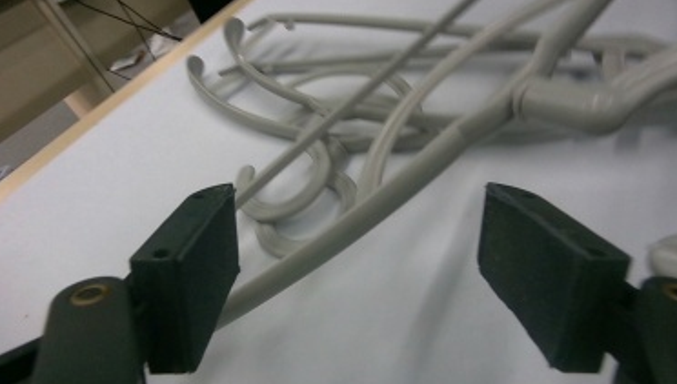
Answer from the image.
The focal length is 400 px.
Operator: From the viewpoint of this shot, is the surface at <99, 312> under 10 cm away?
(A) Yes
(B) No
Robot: (A) Yes
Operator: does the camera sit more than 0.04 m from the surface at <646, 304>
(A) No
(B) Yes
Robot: (B) Yes
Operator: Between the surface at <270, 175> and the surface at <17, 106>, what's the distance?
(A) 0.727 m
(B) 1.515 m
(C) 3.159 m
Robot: (B) 1.515 m
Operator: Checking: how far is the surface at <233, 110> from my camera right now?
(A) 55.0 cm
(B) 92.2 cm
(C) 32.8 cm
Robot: (C) 32.8 cm
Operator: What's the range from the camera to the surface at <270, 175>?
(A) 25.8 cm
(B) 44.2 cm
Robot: (A) 25.8 cm
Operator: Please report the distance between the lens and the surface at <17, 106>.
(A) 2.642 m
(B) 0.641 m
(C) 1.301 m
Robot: (C) 1.301 m
